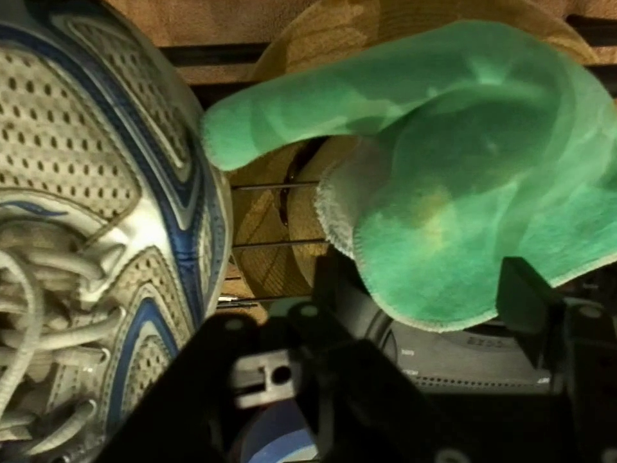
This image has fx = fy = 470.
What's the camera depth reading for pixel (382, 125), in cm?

Approximately 17.0 centimetres

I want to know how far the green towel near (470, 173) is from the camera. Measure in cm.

Approximately 16.0 centimetres

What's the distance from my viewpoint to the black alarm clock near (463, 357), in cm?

Approximately 19.4 centimetres

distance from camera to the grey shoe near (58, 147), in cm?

Approximately 14.0 centimetres

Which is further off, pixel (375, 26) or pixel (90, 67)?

Pixel (375, 26)

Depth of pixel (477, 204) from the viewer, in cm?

Approximately 16.3 centimetres

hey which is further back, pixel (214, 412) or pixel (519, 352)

Pixel (519, 352)

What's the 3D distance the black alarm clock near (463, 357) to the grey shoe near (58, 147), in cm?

Approximately 16.5 centimetres

